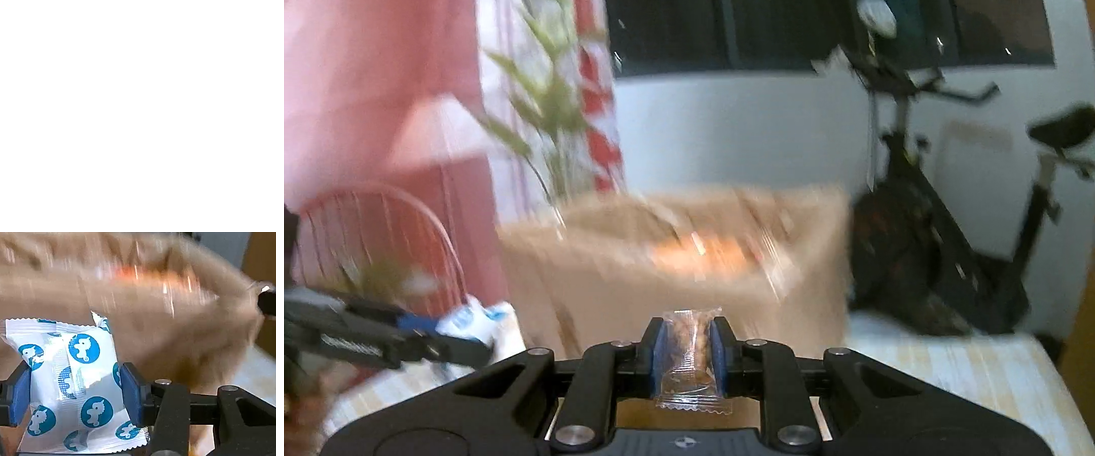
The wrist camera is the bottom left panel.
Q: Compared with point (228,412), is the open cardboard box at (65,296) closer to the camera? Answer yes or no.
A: No.
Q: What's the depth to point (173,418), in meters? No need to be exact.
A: 0.08 m.
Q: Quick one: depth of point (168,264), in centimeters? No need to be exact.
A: 42 cm.
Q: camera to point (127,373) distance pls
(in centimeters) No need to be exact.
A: 13 cm.
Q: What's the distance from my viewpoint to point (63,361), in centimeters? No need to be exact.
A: 14 cm.
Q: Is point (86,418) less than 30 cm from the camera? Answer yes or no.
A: Yes.
